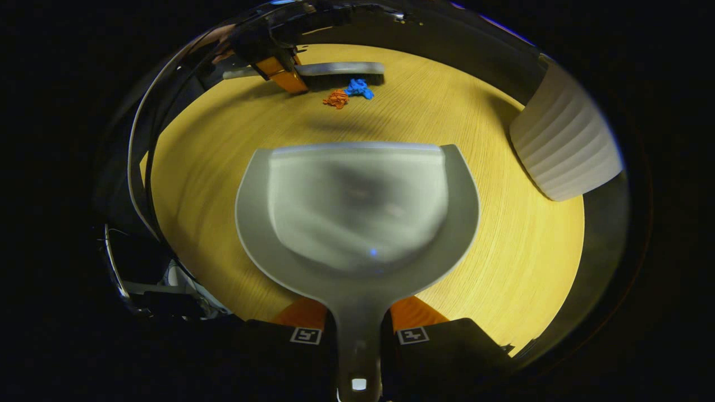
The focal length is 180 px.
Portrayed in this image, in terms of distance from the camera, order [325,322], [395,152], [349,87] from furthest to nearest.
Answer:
[349,87]
[395,152]
[325,322]

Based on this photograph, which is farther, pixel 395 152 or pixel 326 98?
pixel 326 98

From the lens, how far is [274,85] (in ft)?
0.815

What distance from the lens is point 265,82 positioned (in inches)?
10.02

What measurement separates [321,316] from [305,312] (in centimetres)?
1.2

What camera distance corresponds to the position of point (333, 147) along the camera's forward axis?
0.550 feet

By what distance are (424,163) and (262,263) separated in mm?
174

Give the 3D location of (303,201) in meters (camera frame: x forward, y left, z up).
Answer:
(0.163, 0.051, 0.000)

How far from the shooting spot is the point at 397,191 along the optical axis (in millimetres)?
162

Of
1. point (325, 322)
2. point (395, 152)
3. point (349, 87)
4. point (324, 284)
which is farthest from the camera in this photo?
point (349, 87)

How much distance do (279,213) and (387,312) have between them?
134mm

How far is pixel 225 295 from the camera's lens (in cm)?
14.1

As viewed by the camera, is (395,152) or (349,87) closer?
(395,152)

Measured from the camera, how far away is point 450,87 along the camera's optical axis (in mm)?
242

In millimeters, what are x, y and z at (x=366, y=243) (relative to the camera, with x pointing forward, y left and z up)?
(150, -7, -41)

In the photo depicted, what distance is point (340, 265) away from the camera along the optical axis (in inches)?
5.65

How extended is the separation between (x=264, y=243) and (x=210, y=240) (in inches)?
4.44

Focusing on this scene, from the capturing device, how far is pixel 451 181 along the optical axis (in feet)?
0.513

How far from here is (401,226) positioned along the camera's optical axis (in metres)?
0.153

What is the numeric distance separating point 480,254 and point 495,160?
148 millimetres

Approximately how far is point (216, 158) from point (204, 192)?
62 mm

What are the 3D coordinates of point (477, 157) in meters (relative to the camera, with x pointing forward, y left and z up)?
(0.189, -0.156, 0.065)

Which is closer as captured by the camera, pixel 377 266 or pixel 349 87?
pixel 377 266
